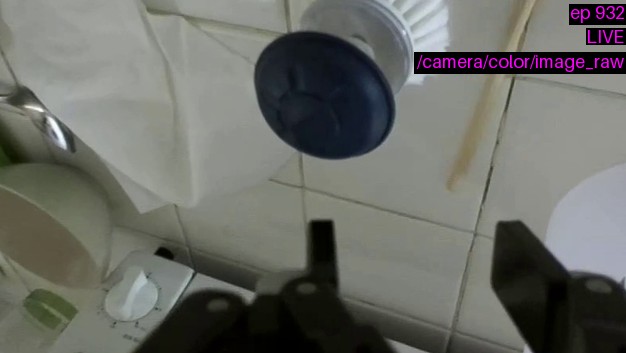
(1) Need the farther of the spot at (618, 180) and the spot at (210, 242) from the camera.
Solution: spot at (210, 242)
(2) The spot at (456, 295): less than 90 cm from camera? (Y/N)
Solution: Y
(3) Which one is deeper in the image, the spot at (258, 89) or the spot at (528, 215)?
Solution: spot at (528, 215)
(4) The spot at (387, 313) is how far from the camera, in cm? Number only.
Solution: 44.7
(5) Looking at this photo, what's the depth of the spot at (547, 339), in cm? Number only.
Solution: 13.4
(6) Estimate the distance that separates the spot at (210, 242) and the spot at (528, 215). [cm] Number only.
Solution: 26.1
